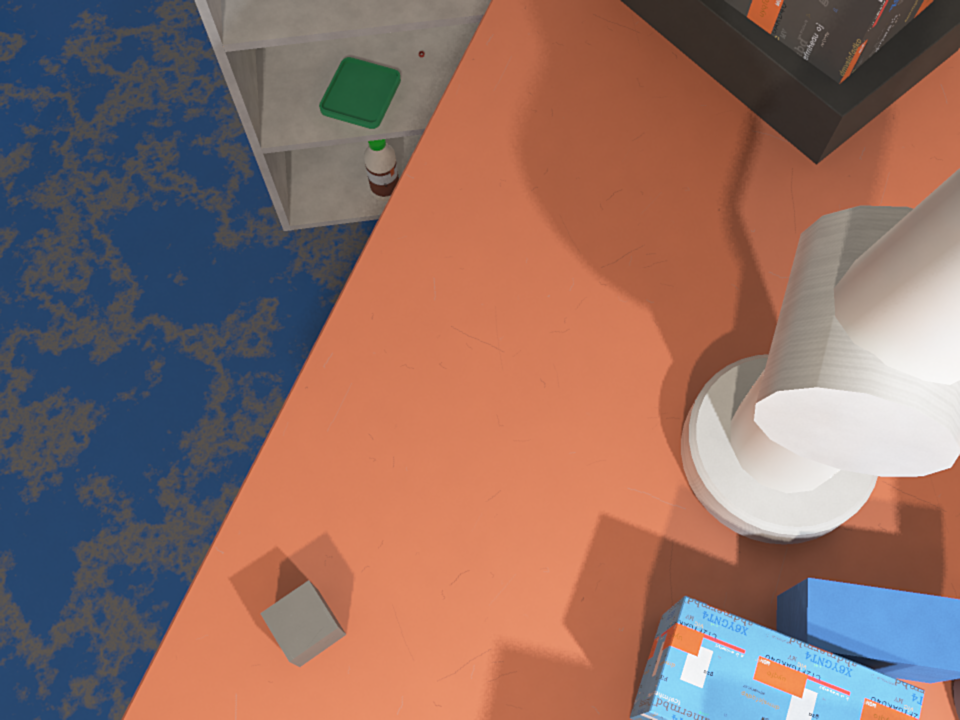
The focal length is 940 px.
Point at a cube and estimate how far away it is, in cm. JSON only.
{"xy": [303, 624], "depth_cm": 55.4}
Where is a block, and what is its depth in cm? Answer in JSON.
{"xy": [876, 627], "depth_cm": 52.3}
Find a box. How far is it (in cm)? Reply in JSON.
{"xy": [757, 675], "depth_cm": 50.0}
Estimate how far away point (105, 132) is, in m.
1.82
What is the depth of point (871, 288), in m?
0.40
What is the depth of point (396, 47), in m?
1.58
